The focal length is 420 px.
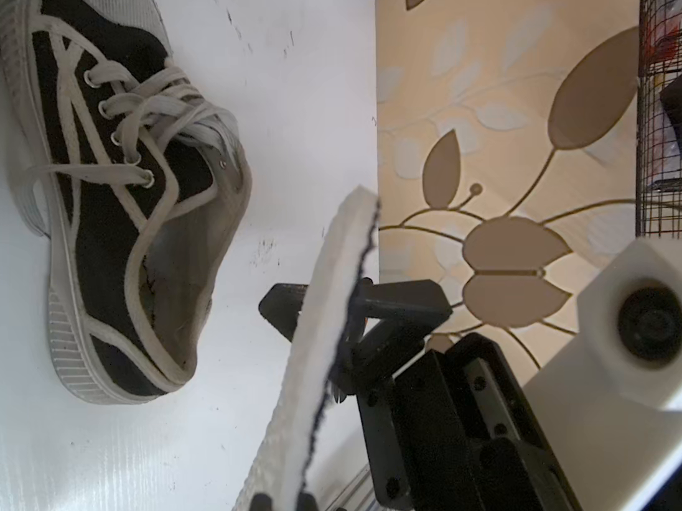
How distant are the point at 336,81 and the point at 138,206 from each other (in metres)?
0.393

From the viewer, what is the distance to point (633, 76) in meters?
0.568

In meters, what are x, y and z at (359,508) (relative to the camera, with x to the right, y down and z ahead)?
(0.024, 0.329, 0.568)

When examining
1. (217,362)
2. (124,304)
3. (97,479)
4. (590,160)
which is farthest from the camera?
(590,160)

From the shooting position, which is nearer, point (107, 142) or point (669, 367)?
point (669, 367)

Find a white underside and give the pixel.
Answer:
(302, 373)

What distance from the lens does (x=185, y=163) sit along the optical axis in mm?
219

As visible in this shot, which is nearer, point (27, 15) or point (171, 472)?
point (27, 15)

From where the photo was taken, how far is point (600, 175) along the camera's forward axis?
1.922 ft

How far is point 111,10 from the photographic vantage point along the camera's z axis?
215 millimetres

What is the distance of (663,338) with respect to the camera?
14.0 cm

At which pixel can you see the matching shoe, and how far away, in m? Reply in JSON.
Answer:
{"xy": [127, 198], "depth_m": 0.181}

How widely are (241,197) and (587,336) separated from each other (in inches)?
6.73

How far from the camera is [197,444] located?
30.8 cm

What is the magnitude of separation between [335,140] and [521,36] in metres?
0.303

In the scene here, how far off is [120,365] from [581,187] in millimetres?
594

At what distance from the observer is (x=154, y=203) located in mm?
184

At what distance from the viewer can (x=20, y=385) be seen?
19.6 centimetres

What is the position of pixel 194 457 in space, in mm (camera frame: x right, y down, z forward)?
(-115, 148, 305)
